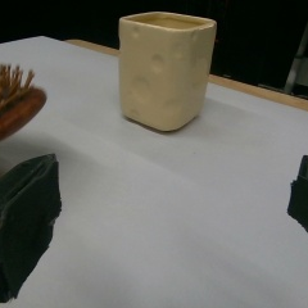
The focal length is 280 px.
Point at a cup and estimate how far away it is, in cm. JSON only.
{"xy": [164, 68], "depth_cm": 26.6}
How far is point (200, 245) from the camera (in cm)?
19.2
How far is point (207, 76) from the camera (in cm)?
30.8
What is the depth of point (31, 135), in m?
0.30
